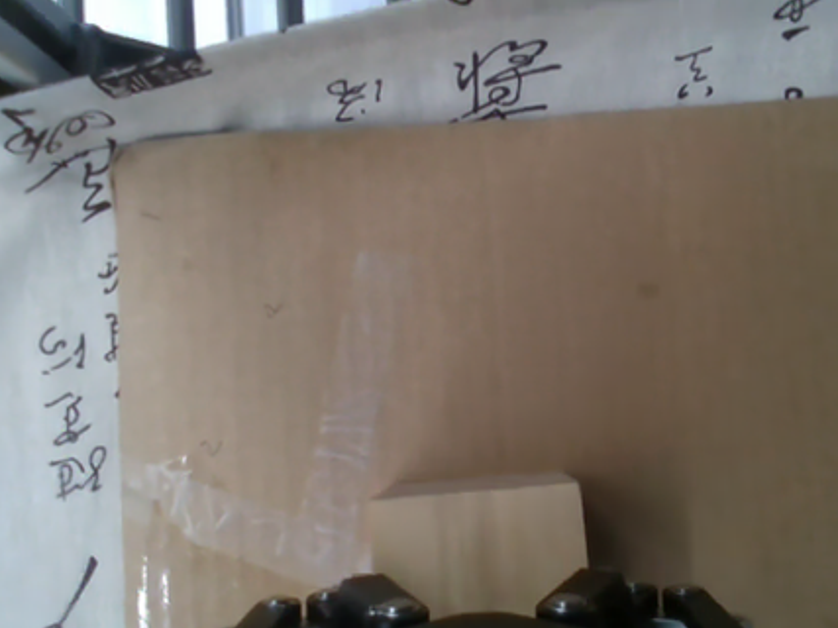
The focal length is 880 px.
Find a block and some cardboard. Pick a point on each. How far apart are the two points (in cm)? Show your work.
Block: pixel (477, 526), depth ≈ 20.5 cm
Cardboard: pixel (750, 346), depth ≈ 30.3 cm
Offset in the image plane ≈ 10.0 cm
Depth offset = 30.3 - 20.5 = 9.8 cm
Total distance = sqrt(offset in the image plane^2 + depth offset^2) = sqrt(10.0^2 + 9.8^2) = 14.0 cm
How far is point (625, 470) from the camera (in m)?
0.30
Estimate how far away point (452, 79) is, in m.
0.31
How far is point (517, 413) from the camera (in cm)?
29.9
